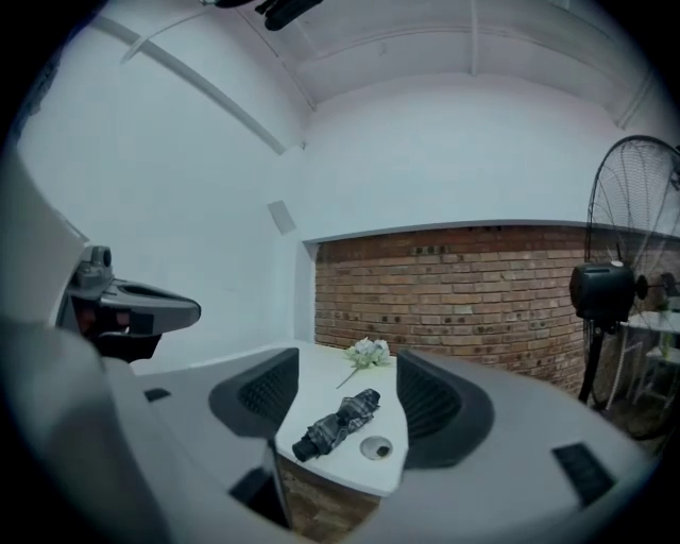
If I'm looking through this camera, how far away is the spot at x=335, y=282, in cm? Roughly 112.2 cm.
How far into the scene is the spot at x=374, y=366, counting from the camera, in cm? Depth: 61.1 cm.
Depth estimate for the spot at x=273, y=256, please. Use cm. It's roughly 104.6 cm from the lens.
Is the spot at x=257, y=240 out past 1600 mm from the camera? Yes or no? no
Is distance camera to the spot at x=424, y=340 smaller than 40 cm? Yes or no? no
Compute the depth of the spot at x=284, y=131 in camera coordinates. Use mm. The depth is 1022 mm.
